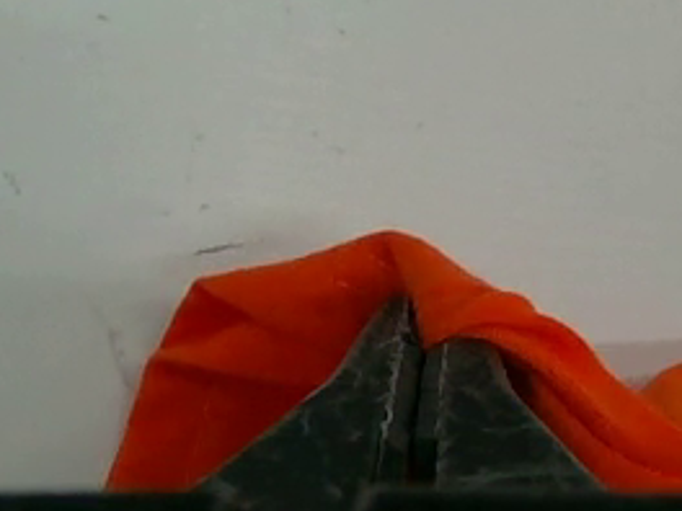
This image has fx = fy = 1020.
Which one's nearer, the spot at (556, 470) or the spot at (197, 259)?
spot at (556, 470)

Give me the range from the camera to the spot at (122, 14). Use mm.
196

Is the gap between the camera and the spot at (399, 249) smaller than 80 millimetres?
No.

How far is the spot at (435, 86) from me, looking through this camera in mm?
207

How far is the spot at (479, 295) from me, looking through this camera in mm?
149

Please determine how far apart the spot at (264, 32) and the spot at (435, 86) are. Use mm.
36

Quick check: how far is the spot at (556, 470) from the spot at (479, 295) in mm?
65

